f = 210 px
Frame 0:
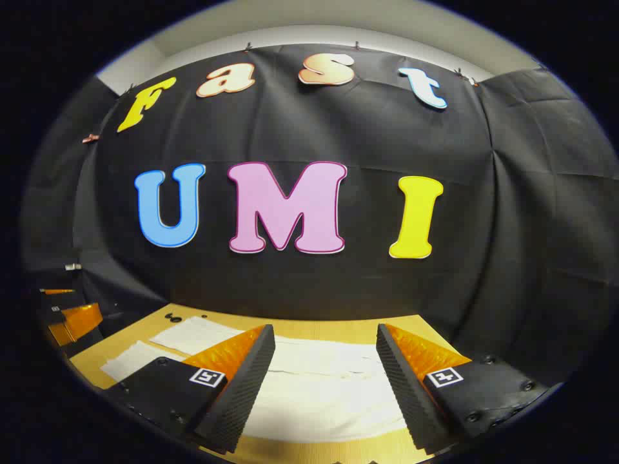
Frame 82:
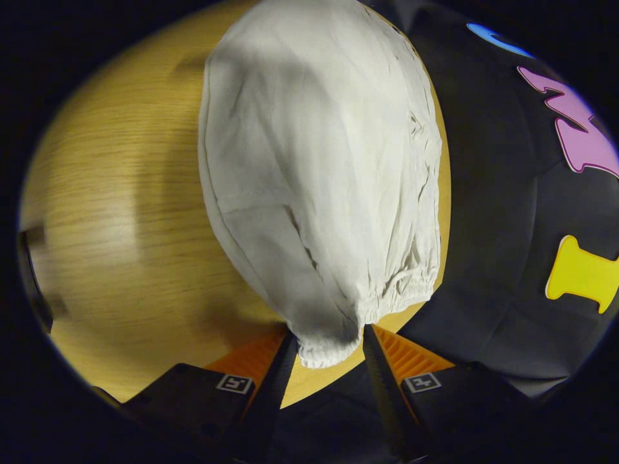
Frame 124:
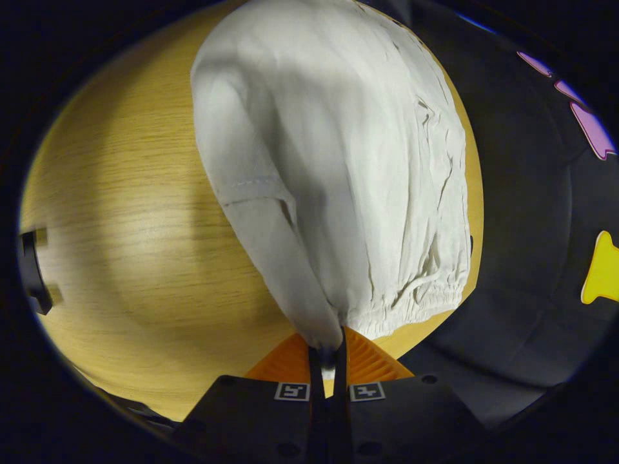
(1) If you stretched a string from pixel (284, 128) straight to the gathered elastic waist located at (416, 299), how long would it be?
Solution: Roughly 7.5 inches.
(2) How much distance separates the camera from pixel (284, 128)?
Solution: Looks like 4.0 inches.
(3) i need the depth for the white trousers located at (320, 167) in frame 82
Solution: Its depth is about 4.6 inches.
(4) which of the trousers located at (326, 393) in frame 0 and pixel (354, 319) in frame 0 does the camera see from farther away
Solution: Farther: pixel (354, 319) in frame 0
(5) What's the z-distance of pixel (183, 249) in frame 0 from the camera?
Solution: Close to 24.0 inches.
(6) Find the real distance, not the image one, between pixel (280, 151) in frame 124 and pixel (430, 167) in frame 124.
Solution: approx 6.9 inches
